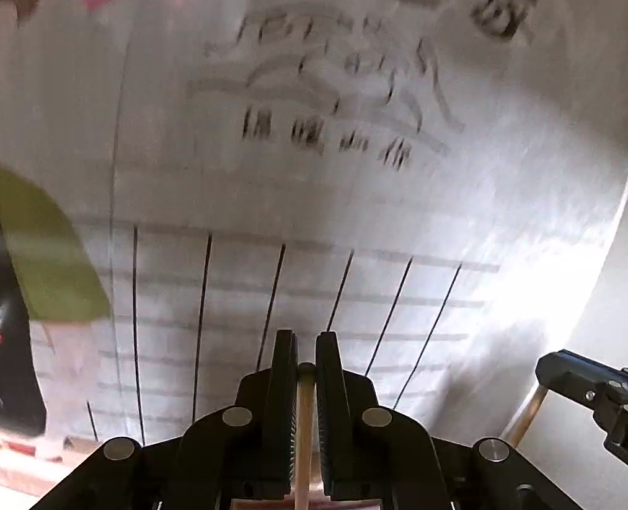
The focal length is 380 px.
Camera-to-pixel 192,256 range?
20.0 cm
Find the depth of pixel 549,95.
20.6 cm
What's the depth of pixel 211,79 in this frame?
16.2 cm
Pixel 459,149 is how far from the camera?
20.8 cm
